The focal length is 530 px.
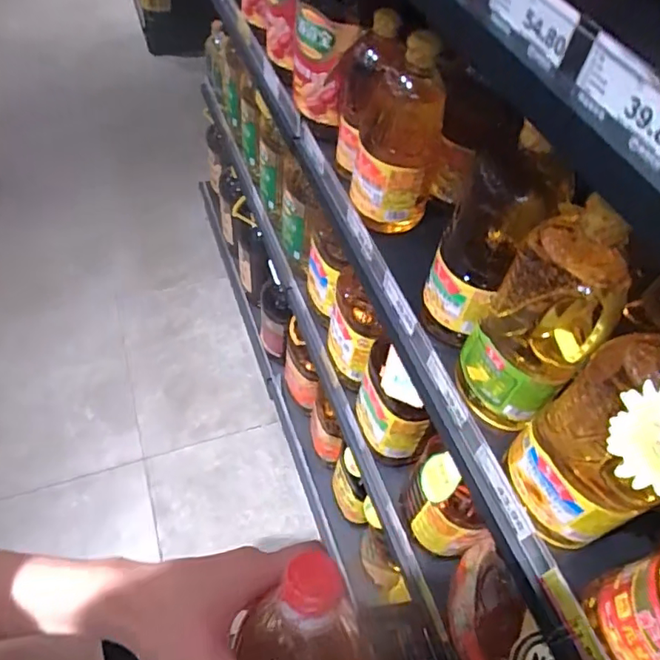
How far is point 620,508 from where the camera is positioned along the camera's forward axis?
45.2cm

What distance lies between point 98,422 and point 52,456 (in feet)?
0.493

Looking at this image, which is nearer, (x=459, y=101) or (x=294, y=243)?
(x=459, y=101)

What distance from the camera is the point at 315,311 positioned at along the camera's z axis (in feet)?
3.802

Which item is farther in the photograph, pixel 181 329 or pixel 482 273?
pixel 181 329

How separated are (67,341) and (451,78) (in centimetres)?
143.3

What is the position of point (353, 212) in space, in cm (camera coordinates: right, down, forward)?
(3.3, -16.8, 76.6)

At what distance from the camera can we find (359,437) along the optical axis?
101.7 cm

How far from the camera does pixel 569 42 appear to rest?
0.338m

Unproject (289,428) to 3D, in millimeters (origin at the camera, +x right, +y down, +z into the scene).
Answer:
(-109, 265, 1447)

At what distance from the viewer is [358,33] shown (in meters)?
0.735

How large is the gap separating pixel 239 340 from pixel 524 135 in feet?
4.344

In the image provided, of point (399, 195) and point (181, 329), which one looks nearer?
point (399, 195)

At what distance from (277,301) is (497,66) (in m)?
0.821

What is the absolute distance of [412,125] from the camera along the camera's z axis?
2.147 ft

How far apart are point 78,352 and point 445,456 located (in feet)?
4.265

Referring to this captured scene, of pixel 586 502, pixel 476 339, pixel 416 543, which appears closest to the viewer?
pixel 586 502

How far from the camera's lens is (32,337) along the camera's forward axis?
1.735 meters

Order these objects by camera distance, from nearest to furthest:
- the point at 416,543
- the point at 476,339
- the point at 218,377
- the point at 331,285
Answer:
1. the point at 476,339
2. the point at 416,543
3. the point at 331,285
4. the point at 218,377

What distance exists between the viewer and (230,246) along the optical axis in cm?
164.7

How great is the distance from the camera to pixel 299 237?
3.709 feet

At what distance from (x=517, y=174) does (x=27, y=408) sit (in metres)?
1.562

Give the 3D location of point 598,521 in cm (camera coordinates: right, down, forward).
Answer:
(23.7, 16.9, 47.1)
